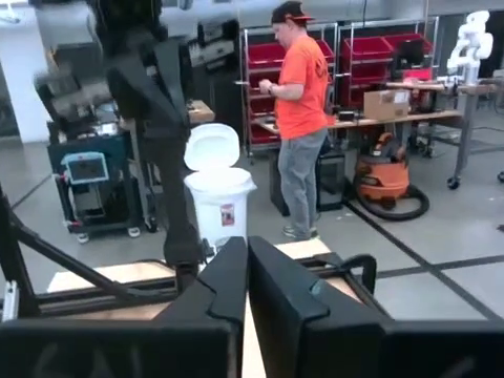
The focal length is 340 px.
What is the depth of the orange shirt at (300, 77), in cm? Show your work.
Physical size ≈ 60.0 cm
Opposite edges: (300, 37), (302, 136)
Size in pixels = √((302 - 300)² + (136 - 37)²) = 99 px
Depth = focal length · physical size / size in pixels = 340 · 60.0 / 99 = 206.1 cm
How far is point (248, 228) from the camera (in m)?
2.906
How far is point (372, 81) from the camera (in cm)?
412.5
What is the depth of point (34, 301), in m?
0.746
